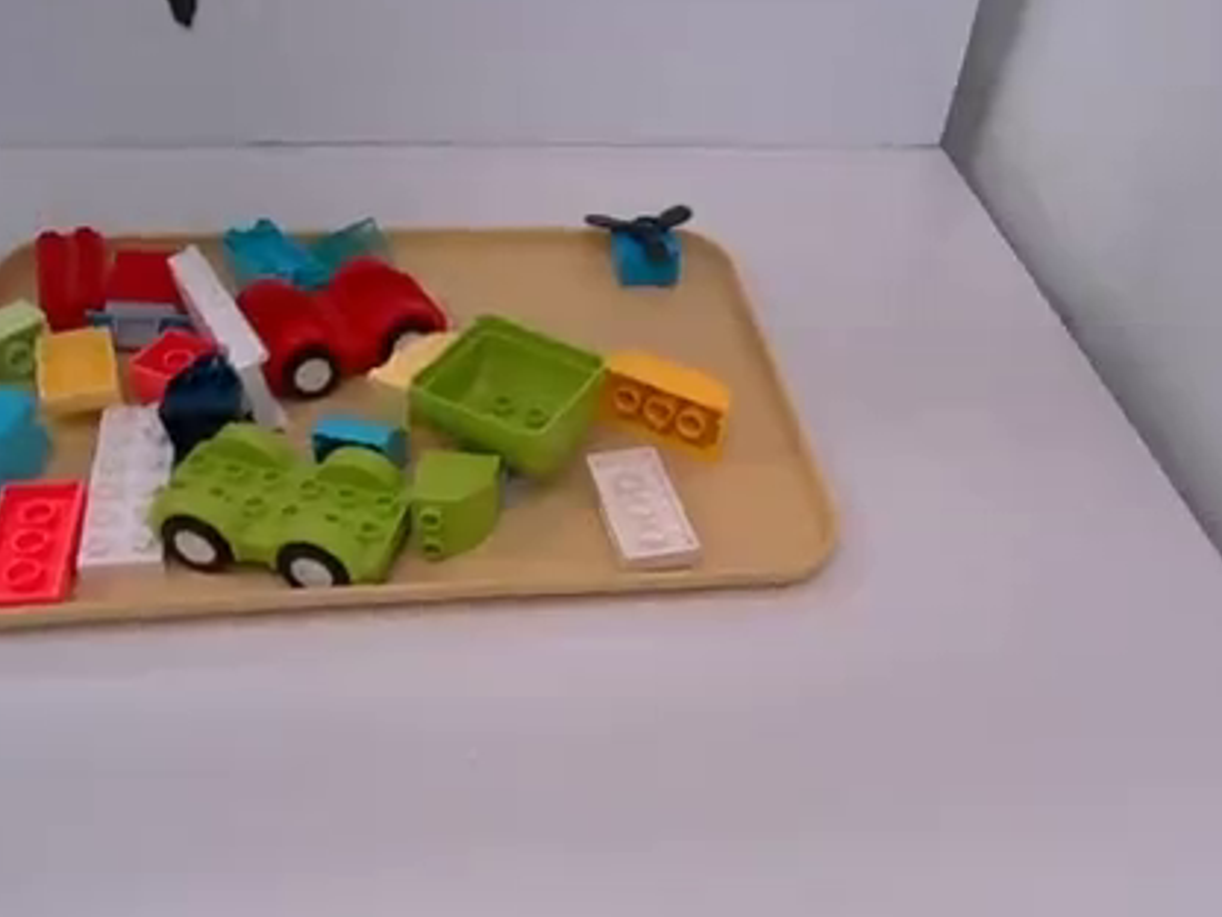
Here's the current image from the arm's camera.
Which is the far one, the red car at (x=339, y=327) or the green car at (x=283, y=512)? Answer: The red car, I'd say.
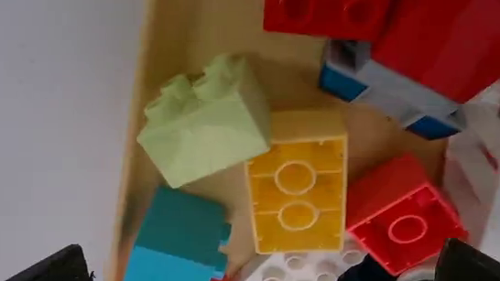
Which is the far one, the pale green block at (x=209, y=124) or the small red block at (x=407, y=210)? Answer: The small red block, I'd say.
